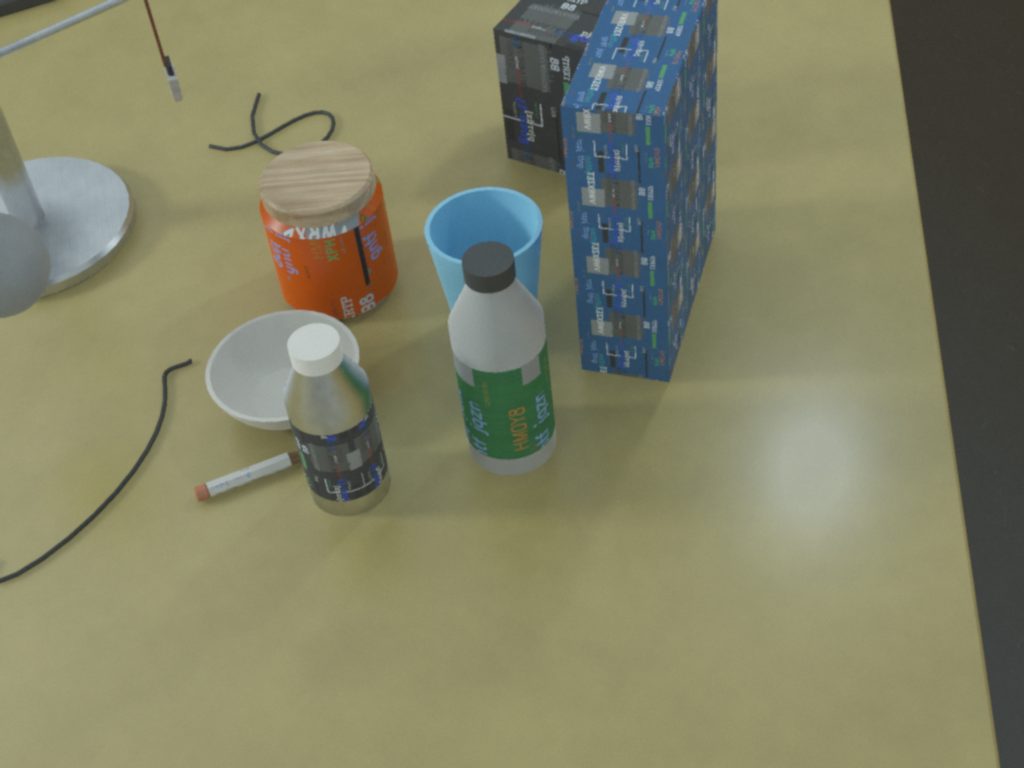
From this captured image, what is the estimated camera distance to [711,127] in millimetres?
1006

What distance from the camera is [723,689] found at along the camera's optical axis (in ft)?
2.731

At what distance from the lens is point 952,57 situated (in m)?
2.746

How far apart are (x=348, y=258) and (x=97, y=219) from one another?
9.44 inches

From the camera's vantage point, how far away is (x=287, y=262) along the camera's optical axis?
1.027 m

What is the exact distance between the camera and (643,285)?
3.069ft

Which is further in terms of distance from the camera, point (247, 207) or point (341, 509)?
point (247, 207)

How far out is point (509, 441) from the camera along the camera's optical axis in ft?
3.045

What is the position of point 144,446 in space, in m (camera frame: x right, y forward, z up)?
(-0.242, 0.996, -0.041)

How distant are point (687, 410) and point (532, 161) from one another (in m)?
0.279

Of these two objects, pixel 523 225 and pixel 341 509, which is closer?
pixel 341 509

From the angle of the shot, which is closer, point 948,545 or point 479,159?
point 948,545

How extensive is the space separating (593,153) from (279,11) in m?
0.571

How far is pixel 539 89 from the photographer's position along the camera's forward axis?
1102 millimetres

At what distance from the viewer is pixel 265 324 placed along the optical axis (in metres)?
1.024

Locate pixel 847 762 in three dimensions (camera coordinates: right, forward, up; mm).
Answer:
(176, 796, -199)

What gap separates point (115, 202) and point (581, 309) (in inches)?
15.91
